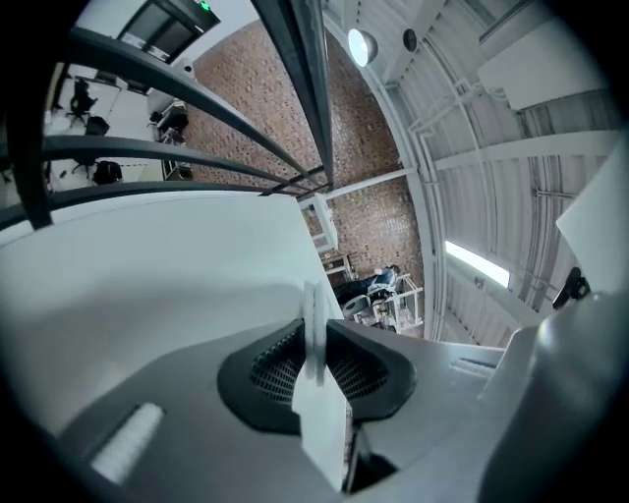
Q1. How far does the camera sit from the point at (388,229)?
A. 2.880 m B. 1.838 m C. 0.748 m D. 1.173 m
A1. A

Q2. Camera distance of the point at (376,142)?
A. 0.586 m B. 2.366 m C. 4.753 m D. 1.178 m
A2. B

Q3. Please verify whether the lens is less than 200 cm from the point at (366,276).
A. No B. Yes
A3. A

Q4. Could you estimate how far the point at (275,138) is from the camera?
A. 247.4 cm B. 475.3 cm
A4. A

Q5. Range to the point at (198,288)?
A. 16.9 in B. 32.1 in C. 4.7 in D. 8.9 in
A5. C

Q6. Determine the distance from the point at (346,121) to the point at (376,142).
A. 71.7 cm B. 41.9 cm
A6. A

